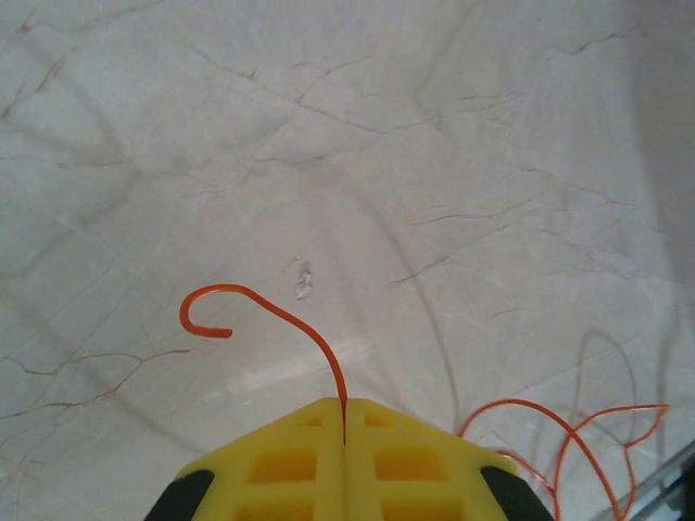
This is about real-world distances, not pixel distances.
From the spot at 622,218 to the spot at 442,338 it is 0.123 m.
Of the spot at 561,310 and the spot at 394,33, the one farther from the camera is the spot at 561,310.
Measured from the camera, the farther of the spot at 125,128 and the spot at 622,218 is the spot at 622,218.
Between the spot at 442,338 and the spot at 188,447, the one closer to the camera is the spot at 188,447.
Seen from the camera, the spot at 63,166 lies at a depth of 0.096 m.
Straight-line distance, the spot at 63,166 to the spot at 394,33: 0.102 m.
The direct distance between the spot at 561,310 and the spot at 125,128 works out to 0.184 m.
